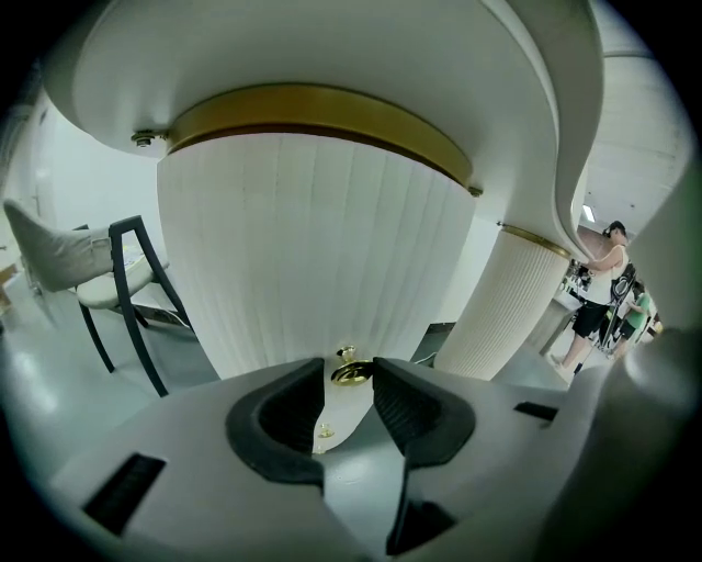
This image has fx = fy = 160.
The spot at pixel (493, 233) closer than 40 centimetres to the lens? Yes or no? no
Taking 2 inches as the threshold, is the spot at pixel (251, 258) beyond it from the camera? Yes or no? yes
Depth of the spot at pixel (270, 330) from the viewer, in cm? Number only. 9.8
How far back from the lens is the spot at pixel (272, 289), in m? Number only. 0.085
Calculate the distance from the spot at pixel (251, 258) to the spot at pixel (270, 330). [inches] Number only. 1.9
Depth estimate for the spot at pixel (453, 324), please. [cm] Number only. 100.9
